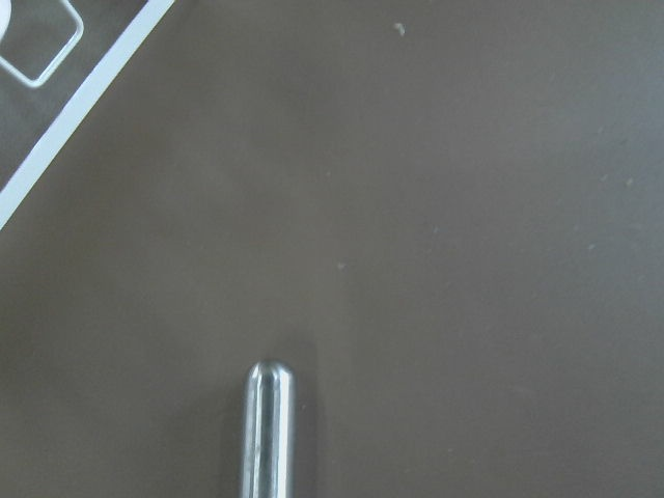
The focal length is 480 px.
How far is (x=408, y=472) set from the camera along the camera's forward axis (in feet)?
0.704

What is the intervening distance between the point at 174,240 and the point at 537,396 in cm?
19.0

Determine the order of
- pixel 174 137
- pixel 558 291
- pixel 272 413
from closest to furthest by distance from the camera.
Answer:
pixel 272 413
pixel 558 291
pixel 174 137

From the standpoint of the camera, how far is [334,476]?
8.45 inches

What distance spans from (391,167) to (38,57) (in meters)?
0.205

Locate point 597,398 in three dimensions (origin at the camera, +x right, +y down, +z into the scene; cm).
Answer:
(12.3, 6.8, 22.3)

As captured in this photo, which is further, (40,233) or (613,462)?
(40,233)

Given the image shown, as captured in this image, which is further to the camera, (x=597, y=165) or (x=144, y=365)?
(x=597, y=165)

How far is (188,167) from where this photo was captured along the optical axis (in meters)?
0.254

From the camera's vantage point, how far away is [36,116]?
0.259 m

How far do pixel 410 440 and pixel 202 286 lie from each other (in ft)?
0.399

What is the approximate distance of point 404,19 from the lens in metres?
0.277

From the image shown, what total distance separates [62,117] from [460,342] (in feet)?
0.762

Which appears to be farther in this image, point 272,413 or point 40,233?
point 40,233

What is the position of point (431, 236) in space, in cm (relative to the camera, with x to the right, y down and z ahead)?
(5.0, -0.8, 24.3)

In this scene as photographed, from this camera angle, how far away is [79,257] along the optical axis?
9.49 inches

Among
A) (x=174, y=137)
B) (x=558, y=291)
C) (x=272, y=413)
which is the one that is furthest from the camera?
(x=174, y=137)

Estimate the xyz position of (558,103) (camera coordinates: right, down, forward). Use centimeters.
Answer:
(12.3, -8.1, 26.2)

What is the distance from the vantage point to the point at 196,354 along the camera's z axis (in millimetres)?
229

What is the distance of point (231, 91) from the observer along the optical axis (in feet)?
0.870

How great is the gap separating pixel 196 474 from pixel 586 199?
23.2 centimetres

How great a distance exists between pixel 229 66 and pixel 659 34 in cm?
24.5

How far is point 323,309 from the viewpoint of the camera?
234 millimetres
